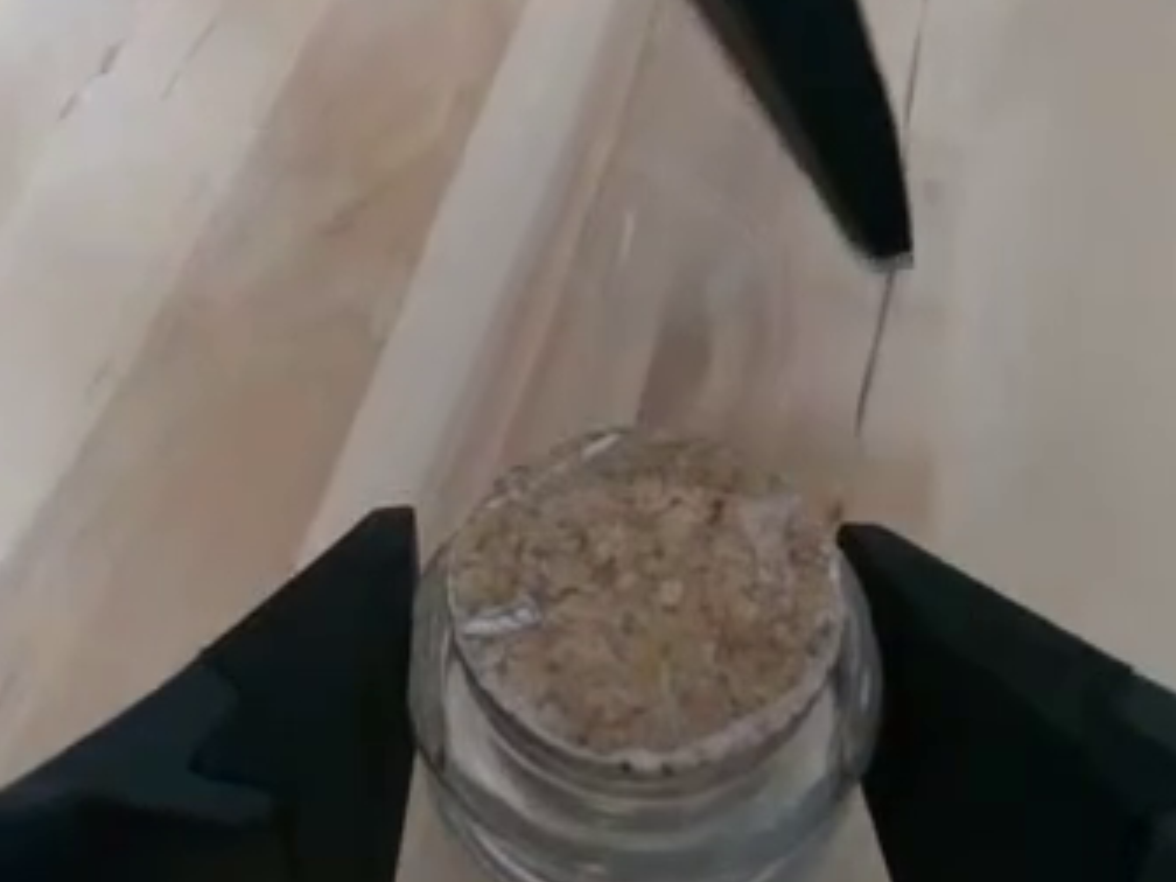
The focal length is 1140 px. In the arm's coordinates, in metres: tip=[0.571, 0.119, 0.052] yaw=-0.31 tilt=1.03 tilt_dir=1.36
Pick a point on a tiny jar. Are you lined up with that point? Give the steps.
Tiny jar: at (642, 656)
Where the gripper would land if lowered vertically: (638, 570)
Error right in the picture ≈ 0.002 m
Error up in the picture ≈ -0.018 m
Picture right, in the arm's axes = (cos(yaw), sin(yaw)) = (cos(-0.31), sin(-0.31)) = (0.952, -0.305)
Picture up, in the arm's axes = (-sin(yaw), cos(yaw)) = (0.305, 0.952)
Move = error right * picture right + error up * picture up = 0.002 * (0.952, -0.305) + (-0.018) * (0.305, 0.952) = (-0.004, -0.018) m
Goal = tip + move = (0.571, 0.119) + (-0.004, -0.018) = (0.567, 0.101) m
Distance to move = sqrt((-0.004)^2 + (-0.018)^2) = 0.018 m
Lined up (within 0.02 m)? 0.018 < 0.02, so yes
